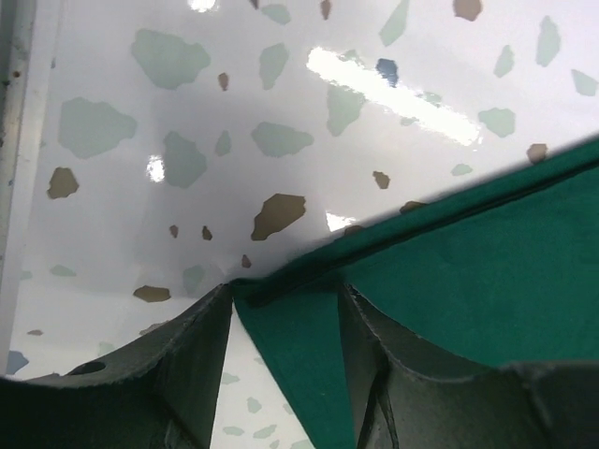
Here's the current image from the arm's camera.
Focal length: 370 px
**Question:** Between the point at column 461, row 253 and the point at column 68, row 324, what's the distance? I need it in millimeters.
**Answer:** Estimated: 163 millimeters.

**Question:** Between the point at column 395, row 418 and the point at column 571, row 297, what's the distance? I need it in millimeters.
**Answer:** Estimated: 167 millimeters.

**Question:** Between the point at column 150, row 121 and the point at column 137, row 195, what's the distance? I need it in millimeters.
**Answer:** Estimated: 26 millimeters.

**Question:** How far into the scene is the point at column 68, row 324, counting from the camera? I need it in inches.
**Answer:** Close to 5.6 inches.

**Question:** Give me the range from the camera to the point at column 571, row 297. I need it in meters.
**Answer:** Its depth is about 0.181 meters.

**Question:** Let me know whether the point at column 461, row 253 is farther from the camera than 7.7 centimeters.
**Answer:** Yes

